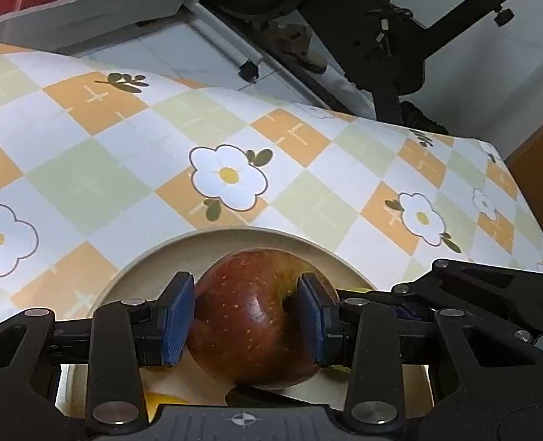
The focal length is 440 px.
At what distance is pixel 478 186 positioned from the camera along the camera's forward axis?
45.7cm

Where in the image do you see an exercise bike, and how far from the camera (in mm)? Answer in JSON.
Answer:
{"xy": [377, 17], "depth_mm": 902}

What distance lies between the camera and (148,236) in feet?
0.789

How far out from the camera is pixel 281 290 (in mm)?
155

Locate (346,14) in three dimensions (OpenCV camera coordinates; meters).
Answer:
(0.205, -0.540, 1.064)

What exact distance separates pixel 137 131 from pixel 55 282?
0.123 m

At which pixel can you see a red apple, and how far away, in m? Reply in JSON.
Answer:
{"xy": [247, 325], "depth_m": 0.149}

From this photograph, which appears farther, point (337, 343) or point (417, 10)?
point (417, 10)

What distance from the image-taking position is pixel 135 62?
1021 millimetres

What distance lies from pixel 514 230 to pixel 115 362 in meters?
0.478

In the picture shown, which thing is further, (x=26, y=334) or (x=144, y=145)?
(x=144, y=145)

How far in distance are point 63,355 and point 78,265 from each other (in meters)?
0.133

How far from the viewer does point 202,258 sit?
0.225 metres

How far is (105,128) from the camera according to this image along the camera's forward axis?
267 millimetres

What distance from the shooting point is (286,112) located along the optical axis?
0.373 meters

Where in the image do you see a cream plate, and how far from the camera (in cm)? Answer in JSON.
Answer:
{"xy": [159, 262], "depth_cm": 20.8}

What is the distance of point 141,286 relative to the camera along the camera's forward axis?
19.9 cm

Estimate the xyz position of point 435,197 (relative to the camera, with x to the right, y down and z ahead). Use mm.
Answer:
(157, -20, 400)

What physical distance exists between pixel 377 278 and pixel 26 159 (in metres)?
0.244

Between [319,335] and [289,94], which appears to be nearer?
[319,335]
